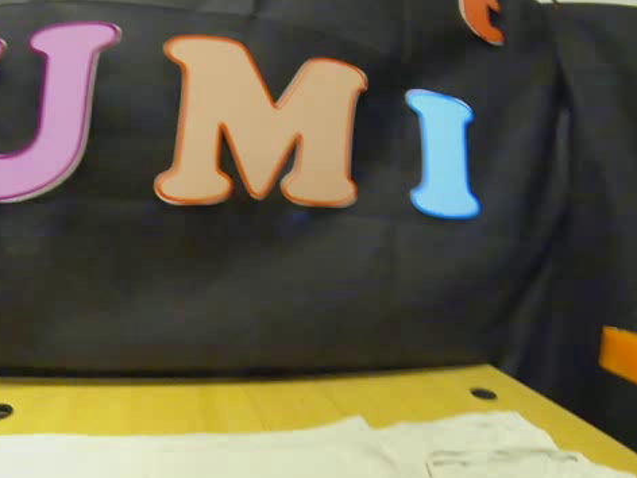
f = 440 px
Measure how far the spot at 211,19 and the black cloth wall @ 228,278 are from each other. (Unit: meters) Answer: Approximately 0.436 m.
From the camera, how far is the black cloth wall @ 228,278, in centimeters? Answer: Approximately 60.5 cm.
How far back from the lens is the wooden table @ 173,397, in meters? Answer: Approximately 0.544 m.
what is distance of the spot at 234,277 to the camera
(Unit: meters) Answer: Approximately 0.609 m.
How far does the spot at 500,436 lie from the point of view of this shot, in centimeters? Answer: Approximately 52.9 cm.
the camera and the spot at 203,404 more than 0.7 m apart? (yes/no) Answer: No.
